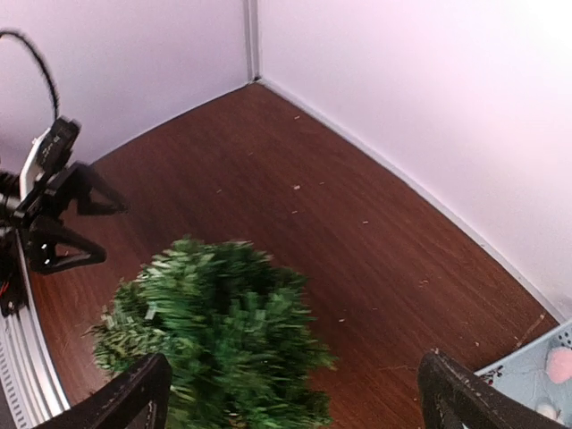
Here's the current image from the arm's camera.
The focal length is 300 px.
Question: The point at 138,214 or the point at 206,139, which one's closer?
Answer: When the point at 206,139 and the point at 138,214 are compared by distance to the camera, the closer is the point at 138,214.

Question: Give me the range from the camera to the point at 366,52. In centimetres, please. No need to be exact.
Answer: In camera coordinates, the point at 366,52 has a depth of 51 centimeters.

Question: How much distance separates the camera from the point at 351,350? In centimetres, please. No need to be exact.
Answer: The point at 351,350 sits 38 centimeters from the camera.

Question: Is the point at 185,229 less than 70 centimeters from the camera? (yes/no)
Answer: yes

